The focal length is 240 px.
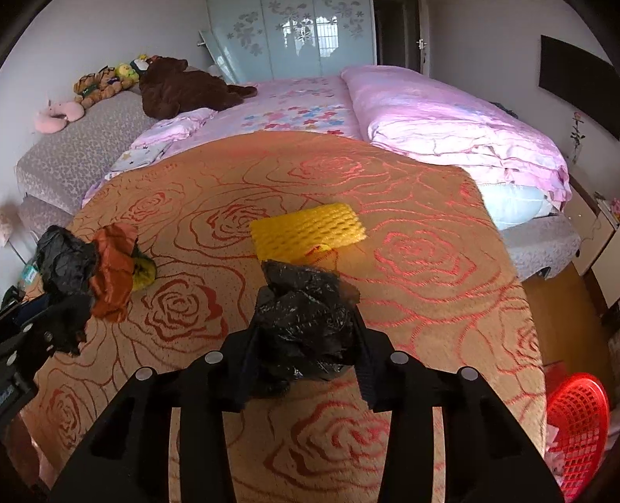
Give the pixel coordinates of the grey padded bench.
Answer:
(82,158)

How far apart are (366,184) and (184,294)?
19.3 cm

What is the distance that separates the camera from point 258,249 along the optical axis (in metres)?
0.158

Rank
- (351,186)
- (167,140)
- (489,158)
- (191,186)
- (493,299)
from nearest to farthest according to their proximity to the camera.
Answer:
(493,299), (351,186), (191,186), (489,158), (167,140)

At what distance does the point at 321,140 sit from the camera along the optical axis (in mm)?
335

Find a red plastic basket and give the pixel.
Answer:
(578, 427)

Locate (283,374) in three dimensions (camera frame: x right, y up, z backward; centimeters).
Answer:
(-1.1, -5.1, -9.1)

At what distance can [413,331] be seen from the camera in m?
0.129

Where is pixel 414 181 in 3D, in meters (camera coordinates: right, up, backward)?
(0.112, 0.076, -0.233)

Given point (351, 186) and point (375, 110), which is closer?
point (351, 186)

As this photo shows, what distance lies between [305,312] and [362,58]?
143.21 inches

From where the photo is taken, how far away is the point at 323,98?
1.016 m

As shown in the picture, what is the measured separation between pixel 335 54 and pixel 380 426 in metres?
3.654

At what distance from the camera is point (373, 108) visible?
55.6 centimetres

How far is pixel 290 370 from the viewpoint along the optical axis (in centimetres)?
8.9

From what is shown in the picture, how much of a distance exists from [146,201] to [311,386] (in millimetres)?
288

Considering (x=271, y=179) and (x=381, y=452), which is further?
(x=271, y=179)

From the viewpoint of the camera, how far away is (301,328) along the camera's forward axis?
0.081 meters

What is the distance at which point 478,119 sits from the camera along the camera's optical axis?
0.483 meters
